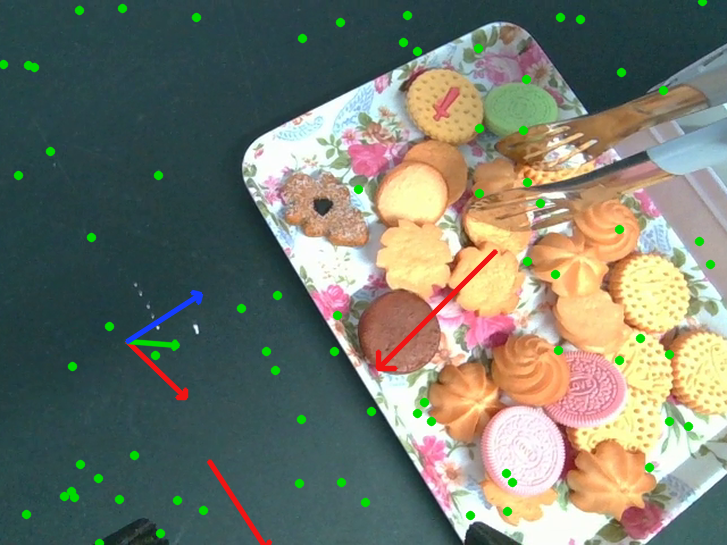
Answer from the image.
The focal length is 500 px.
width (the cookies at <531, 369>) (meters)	0.04
